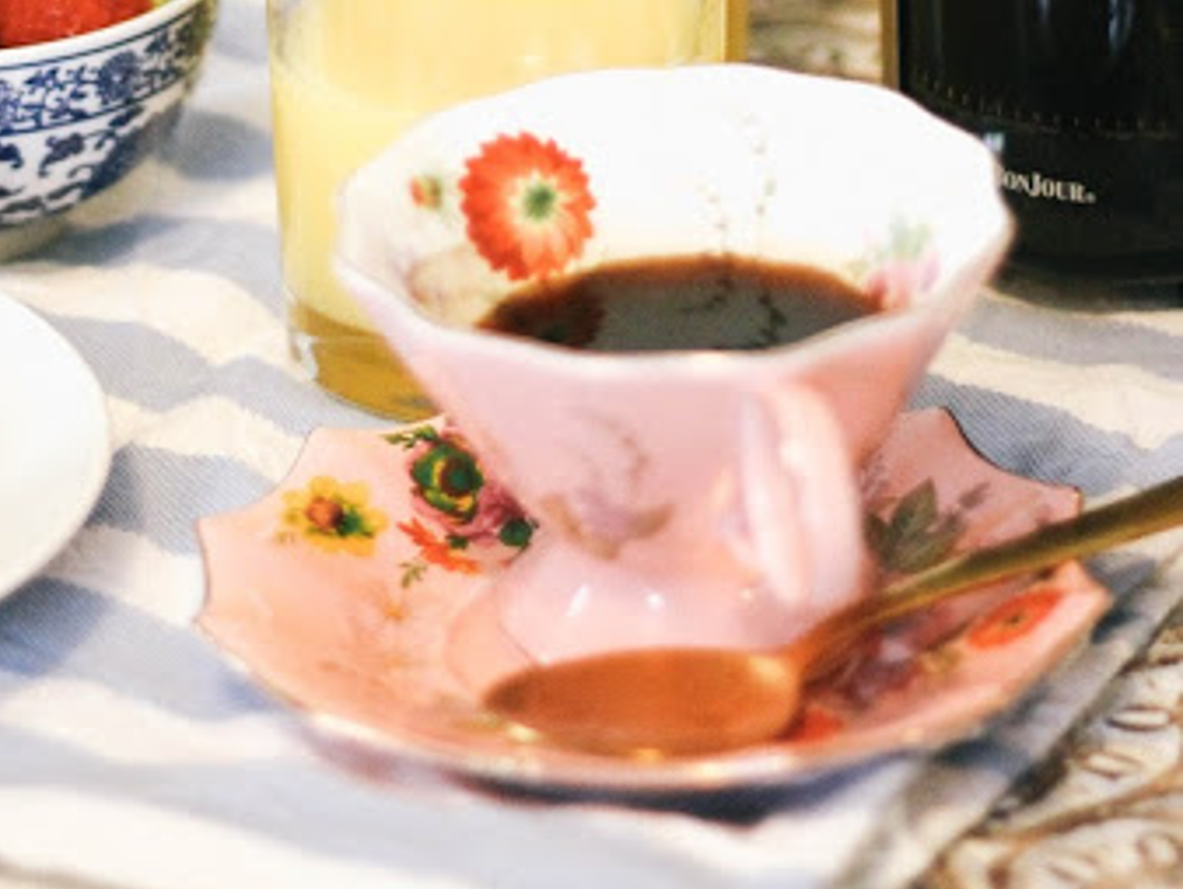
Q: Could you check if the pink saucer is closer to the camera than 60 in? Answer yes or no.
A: Yes
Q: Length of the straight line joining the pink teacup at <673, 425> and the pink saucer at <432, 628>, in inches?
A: About 3 in.
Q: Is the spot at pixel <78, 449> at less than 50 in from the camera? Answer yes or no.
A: Yes
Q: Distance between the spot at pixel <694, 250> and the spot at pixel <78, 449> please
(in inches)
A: It's about 4 in.
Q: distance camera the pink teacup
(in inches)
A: Around 26 in.
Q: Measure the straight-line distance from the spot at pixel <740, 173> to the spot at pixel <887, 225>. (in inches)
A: Around 1 in, point to point.
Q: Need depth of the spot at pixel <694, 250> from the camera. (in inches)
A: Depth: 28 in.
